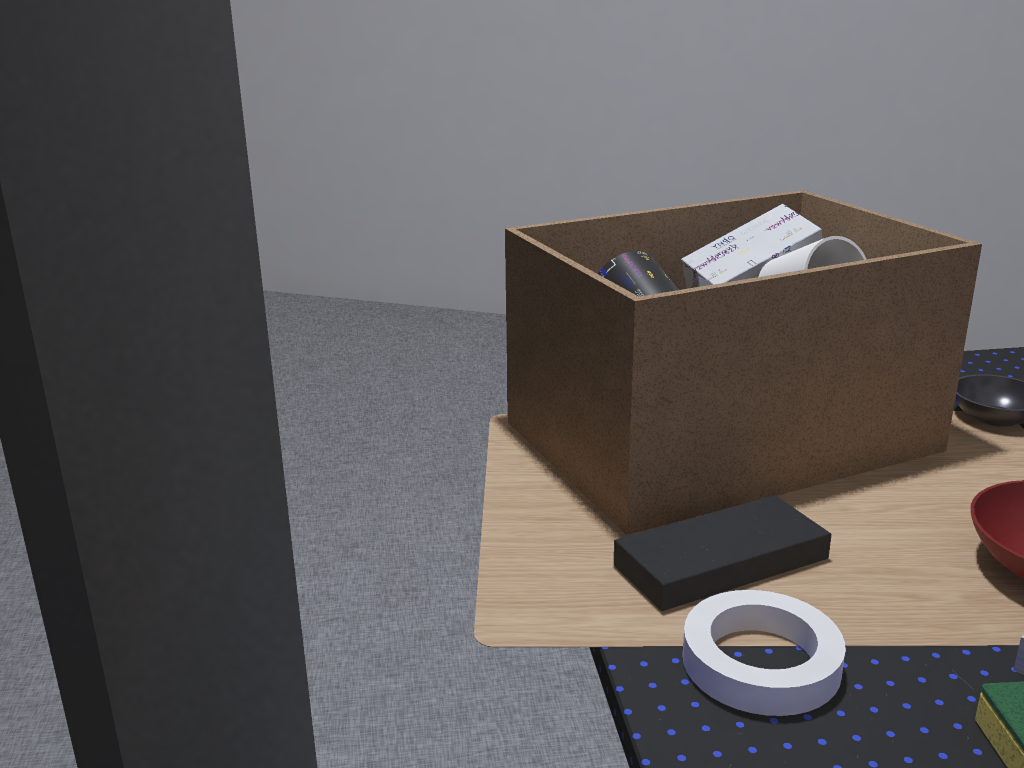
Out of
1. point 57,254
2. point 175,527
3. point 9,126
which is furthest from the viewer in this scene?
point 175,527

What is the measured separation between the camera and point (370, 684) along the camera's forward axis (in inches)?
82.61

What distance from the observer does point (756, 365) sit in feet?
2.973

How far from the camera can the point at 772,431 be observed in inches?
37.13

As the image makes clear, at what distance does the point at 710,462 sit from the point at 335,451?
2.264 m

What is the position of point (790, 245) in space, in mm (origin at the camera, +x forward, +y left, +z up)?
(1050, -286, 142)

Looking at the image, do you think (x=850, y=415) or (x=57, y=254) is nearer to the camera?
(x=57, y=254)

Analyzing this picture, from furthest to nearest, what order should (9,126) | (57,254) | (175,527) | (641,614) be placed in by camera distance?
1. (641,614)
2. (175,527)
3. (57,254)
4. (9,126)

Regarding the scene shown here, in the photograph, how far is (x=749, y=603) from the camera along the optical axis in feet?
2.548

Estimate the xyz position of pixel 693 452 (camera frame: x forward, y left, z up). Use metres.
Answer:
(0.912, -0.162, -0.061)

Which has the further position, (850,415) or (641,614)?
(850,415)

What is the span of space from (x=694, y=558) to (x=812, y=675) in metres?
0.154

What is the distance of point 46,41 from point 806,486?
2.547 ft

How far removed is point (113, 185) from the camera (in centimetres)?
52.3

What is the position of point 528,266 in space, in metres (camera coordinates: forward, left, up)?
(1.008, -0.016, 0.116)

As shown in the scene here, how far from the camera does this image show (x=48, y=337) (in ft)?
1.329

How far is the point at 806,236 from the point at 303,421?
2433mm

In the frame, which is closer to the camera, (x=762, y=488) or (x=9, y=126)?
(x=9, y=126)

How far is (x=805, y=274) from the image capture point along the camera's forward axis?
892 mm

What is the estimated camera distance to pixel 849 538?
904 mm

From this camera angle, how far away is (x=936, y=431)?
1.039 m

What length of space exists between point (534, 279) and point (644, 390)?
196mm

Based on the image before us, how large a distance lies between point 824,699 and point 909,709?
5.8 centimetres
